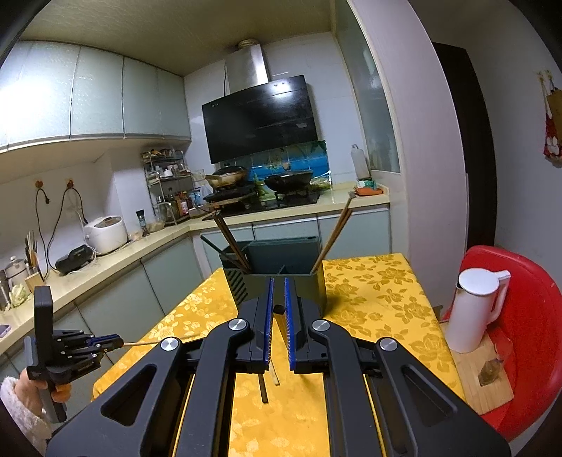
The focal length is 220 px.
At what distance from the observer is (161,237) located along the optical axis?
109.3cm

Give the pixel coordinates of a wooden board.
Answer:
(475, 393)

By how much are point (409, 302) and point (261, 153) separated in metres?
1.517

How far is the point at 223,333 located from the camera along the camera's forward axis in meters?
0.070

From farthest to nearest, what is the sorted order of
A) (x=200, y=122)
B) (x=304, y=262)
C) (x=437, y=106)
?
(x=200, y=122) > (x=437, y=106) > (x=304, y=262)

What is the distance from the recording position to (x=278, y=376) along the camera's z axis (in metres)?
0.296

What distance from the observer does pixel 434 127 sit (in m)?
0.613

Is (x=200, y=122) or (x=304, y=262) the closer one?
(x=304, y=262)

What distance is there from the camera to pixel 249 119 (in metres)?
1.438

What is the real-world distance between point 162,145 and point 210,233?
90.2 centimetres

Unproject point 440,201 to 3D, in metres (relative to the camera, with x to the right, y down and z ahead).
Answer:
(0.654, -0.119, 0.692)

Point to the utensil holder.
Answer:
(274, 267)

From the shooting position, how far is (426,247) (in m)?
0.761

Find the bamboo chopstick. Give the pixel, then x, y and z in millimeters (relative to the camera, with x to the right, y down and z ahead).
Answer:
(148, 342), at (-302, 258, 384)

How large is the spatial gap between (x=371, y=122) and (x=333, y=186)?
593 mm

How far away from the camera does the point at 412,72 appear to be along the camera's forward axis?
1.840ft

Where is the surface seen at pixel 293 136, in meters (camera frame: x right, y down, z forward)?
(0.103, -0.660, 1.418)

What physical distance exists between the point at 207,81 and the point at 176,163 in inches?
31.72

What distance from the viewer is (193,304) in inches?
22.49

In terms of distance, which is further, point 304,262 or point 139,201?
point 139,201

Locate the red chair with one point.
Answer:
(527, 334)

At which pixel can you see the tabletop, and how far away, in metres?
(369, 299), 0.446 metres

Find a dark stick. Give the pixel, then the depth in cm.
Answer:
(262, 387), 27.5 cm
